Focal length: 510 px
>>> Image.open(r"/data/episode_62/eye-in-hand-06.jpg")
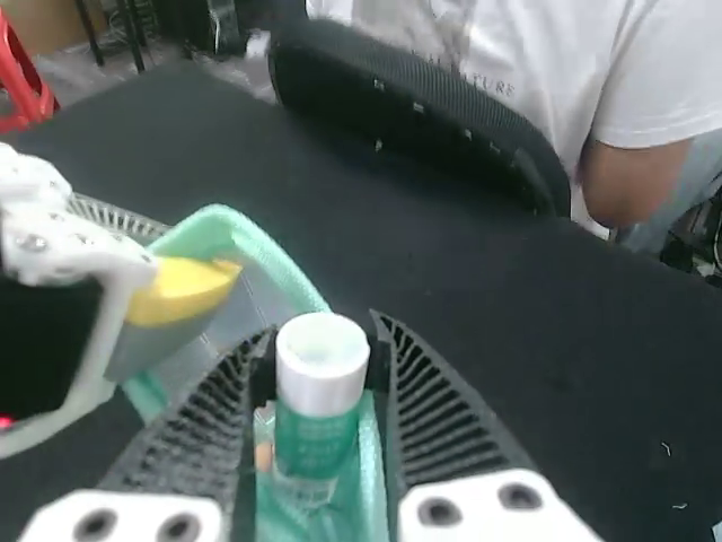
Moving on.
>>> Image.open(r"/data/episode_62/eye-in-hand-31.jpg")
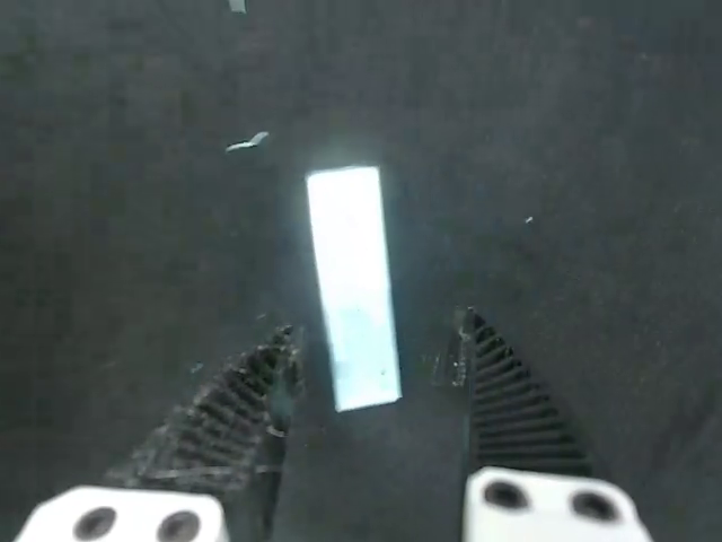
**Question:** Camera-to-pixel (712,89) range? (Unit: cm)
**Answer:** 14.9

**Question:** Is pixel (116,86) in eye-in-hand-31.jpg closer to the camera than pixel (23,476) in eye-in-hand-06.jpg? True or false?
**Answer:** true

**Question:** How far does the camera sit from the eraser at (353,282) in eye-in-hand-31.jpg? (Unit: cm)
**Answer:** 14.6

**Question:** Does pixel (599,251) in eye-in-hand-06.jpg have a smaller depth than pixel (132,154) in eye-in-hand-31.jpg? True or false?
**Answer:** false

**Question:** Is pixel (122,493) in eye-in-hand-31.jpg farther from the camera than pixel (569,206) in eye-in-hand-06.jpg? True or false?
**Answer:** false

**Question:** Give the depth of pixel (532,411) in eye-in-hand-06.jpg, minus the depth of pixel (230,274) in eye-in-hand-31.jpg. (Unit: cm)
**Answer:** 19.9

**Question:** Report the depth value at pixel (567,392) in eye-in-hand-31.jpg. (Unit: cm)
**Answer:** 16.0

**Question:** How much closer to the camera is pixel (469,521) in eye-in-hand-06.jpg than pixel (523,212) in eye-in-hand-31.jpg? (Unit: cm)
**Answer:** 7.6

